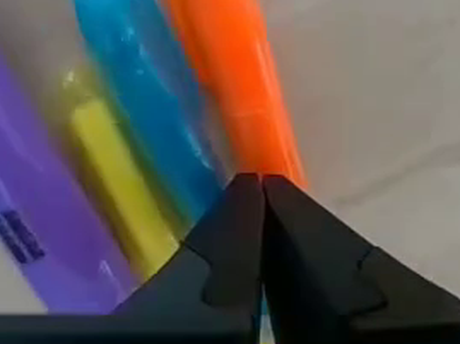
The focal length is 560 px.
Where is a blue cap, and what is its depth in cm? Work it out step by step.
Position in the image: (134, 45)
Edges: (120, 109), (191, 72)
Size in pixels = sqrt((191 - 120)^2 + (109 - 72)^2) = 80 px
True size: about 1.5 cm
Depth = focal length * true size / size in pixels = 560 * 1.5 / 80 = 10.5 cm
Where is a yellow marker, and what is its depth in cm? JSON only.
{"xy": [130, 204], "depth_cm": 10.7}
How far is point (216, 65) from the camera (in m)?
0.102
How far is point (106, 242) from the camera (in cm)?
10.6
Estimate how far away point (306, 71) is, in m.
0.112
